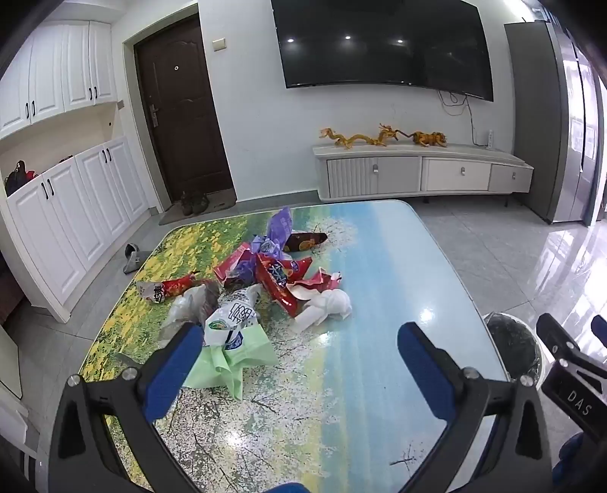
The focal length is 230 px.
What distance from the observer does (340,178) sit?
1254mm

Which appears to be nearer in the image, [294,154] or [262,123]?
[262,123]

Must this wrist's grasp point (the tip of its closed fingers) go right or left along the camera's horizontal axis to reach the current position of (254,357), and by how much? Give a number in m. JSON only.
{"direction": "left", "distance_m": 0.044}

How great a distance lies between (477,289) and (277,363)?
974 millimetres

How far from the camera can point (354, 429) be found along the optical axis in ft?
0.52

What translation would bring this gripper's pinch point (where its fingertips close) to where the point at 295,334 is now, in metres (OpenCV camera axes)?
(-0.006, 0.056, 0.127)

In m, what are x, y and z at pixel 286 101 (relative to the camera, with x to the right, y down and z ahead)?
(-0.087, -0.976, 1.235)

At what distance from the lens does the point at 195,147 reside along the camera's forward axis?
1.95 m

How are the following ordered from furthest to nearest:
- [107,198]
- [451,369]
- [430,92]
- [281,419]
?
1. [107,198]
2. [430,92]
3. [281,419]
4. [451,369]

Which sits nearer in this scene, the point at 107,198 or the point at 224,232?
the point at 224,232

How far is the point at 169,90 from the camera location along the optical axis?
5.163 feet

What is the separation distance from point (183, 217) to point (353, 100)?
165.0cm

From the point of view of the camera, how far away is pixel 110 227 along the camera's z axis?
1.49 m

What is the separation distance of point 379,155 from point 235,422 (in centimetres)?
132.4

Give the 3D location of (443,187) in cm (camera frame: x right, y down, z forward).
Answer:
(93.4, -44.6, 127.0)

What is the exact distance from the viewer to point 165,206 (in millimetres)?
2139

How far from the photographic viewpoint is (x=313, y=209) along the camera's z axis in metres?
0.50

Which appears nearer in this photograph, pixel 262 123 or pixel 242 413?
pixel 242 413

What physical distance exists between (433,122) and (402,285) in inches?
62.98

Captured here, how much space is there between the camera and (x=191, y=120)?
178.2 centimetres

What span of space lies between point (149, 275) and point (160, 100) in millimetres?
2287

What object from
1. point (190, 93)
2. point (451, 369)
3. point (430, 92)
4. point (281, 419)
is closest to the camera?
point (451, 369)

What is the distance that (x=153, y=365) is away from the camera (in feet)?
0.22

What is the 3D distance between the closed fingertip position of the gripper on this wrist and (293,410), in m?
0.12

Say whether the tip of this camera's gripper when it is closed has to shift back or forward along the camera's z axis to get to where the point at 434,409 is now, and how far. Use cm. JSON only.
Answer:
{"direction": "back", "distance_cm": 6.9}

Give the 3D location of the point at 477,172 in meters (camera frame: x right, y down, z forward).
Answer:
(1.203, -0.568, 1.173)

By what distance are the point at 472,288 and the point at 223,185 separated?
2228 millimetres
